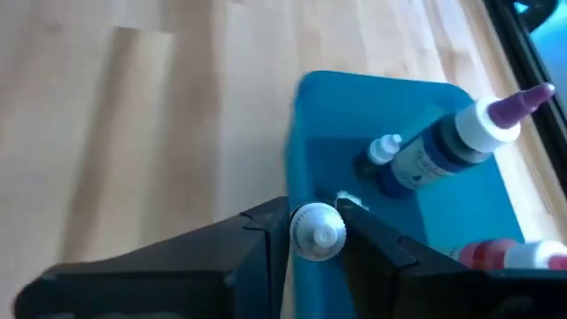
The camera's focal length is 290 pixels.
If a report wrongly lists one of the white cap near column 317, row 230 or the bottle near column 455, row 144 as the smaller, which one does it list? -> The bottle
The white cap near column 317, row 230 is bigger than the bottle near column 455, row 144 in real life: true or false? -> False
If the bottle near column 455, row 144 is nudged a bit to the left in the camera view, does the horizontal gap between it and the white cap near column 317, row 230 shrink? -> Yes
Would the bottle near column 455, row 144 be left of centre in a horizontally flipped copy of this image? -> Yes
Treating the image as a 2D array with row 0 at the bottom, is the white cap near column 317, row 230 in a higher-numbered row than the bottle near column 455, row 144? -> No
